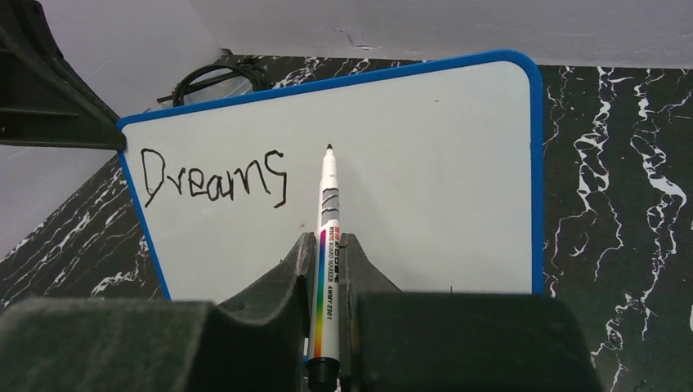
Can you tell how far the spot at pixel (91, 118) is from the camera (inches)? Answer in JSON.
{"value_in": 10.2}
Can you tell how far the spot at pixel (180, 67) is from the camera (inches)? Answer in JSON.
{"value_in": 30.0}
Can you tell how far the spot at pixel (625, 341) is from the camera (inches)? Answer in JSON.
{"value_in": 9.8}
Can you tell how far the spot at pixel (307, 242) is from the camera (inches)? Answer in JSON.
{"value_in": 5.0}
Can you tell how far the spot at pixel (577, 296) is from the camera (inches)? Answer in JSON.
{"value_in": 10.9}
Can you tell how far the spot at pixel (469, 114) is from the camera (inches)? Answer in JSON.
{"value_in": 7.7}
